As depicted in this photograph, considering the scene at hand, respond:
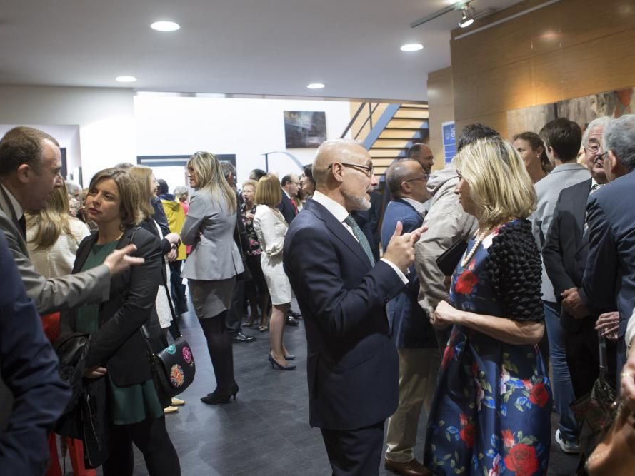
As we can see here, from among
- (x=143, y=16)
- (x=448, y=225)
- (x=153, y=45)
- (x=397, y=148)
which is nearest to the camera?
(x=448, y=225)

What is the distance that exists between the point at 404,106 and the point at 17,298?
13.1 meters

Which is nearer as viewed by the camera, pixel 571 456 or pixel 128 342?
pixel 128 342

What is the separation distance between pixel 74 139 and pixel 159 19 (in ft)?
14.3

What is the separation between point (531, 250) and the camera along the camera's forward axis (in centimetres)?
199

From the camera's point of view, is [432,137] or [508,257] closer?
[508,257]

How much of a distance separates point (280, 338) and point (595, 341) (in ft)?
8.65

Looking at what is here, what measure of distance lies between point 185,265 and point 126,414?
218cm

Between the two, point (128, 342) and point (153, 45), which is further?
point (153, 45)

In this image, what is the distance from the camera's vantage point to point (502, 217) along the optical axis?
2.08 metres

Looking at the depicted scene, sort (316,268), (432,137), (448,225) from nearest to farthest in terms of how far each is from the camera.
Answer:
(316,268) → (448,225) → (432,137)

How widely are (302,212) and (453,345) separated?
73 centimetres

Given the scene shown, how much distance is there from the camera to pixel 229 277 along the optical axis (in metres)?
4.28

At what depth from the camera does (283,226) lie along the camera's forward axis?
18.2ft

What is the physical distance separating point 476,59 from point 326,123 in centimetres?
1200

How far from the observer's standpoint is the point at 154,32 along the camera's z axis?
6.29 metres

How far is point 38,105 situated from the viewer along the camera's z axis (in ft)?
28.6

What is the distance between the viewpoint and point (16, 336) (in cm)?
116

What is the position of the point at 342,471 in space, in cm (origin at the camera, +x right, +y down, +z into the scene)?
(8, 80, 203)

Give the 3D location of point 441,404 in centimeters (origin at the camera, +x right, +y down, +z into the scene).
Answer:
(44, 59, 212)

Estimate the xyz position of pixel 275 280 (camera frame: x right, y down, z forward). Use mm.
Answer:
(-370, 375, 5200)

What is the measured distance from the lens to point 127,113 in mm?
9252

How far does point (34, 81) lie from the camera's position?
332 inches
